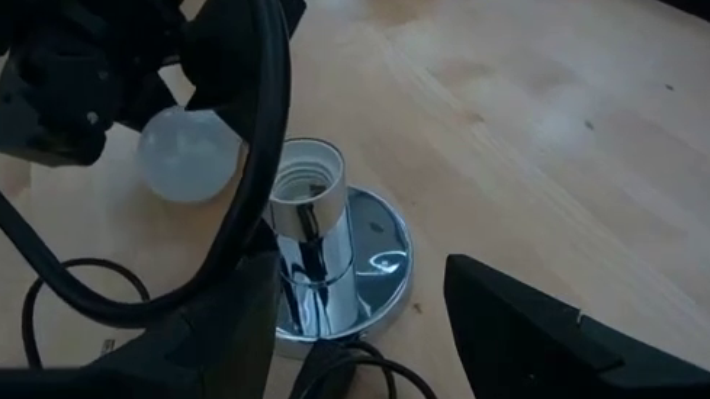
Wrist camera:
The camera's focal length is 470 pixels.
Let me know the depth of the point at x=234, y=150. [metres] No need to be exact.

Approx. 0.29 metres.

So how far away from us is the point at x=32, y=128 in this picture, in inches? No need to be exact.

Approx. 7 inches.

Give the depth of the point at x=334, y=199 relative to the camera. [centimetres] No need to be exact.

Approx. 20 centimetres.

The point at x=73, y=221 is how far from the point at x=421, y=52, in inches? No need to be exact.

Approx. 11 inches.

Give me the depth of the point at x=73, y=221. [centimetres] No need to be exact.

Approx. 29 centimetres.

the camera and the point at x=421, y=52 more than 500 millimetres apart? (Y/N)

N.

